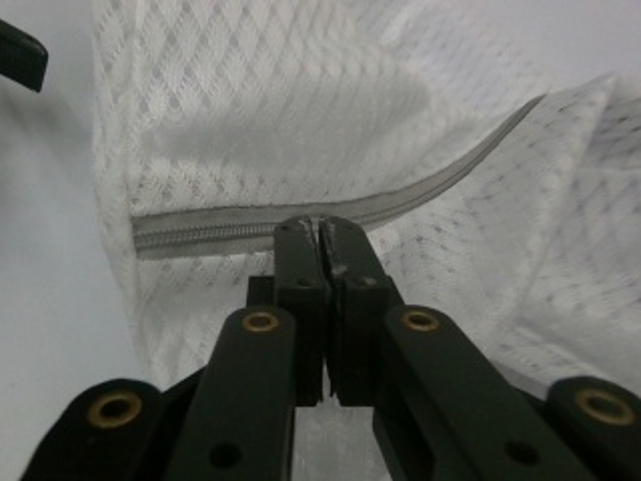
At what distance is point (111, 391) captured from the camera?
0.192ft

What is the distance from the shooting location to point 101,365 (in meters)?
0.160

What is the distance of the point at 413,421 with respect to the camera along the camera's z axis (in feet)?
0.222

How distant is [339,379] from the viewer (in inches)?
3.20

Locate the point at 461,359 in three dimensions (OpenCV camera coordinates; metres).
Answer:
(0.021, 0.017, 0.065)

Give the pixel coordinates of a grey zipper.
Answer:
[209, 235]

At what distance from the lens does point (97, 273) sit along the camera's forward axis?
7.11 inches

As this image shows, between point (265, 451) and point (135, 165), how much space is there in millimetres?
112

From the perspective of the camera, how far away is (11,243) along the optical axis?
0.645 feet

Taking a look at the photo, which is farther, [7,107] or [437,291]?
[7,107]

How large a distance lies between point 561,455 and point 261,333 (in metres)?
0.042

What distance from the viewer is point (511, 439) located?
51 mm

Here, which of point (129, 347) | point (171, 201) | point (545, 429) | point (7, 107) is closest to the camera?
point (545, 429)

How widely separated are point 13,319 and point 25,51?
12.6 centimetres

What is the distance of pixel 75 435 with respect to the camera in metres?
0.051

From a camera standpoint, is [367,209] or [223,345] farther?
[367,209]

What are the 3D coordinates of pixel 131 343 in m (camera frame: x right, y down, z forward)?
(-0.073, 0.040, 0.163)

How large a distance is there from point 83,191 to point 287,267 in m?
0.166
